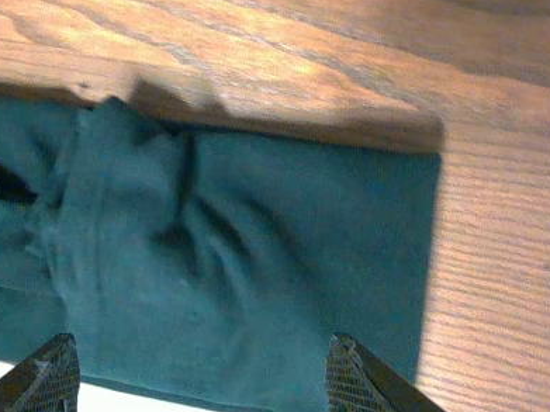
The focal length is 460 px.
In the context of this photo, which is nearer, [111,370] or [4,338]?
[111,370]

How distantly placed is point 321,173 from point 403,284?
0.064 meters

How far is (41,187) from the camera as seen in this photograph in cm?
22.9

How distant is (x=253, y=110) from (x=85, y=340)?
0.145 metres

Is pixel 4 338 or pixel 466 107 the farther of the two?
pixel 4 338

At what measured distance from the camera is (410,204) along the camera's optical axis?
222 millimetres

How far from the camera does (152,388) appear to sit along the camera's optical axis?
23.6 centimetres

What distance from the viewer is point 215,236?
0.707 ft

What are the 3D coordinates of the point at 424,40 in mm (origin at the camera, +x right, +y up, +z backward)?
(64, 73, -213)

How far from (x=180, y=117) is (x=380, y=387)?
0.586 ft

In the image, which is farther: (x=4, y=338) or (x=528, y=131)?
(x=4, y=338)

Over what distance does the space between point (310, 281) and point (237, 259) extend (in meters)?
0.036

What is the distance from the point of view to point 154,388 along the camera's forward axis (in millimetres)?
235

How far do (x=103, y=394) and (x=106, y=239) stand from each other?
4.02 inches

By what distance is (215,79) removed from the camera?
0.728 ft

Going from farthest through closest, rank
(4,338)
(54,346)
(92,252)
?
(4,338)
(92,252)
(54,346)

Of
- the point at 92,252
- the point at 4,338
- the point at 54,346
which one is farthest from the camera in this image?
the point at 4,338

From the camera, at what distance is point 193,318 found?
0.708 ft

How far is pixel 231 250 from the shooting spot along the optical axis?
215mm

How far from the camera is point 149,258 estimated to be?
8.16 inches

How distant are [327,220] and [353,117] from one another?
0.049m

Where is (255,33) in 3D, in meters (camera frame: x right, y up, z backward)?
(-0.010, 0.082, -0.218)

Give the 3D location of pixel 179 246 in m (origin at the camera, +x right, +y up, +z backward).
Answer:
(-0.045, -0.019, -0.212)
